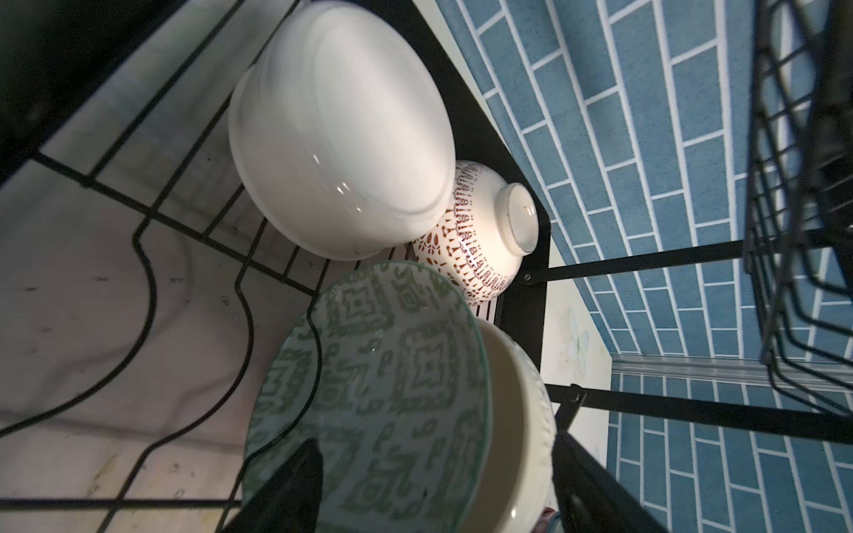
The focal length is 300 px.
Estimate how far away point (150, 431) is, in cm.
12.5
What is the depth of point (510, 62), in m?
0.36
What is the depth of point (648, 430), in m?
0.63
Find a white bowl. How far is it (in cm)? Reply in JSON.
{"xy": [342, 136], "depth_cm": 11.9}
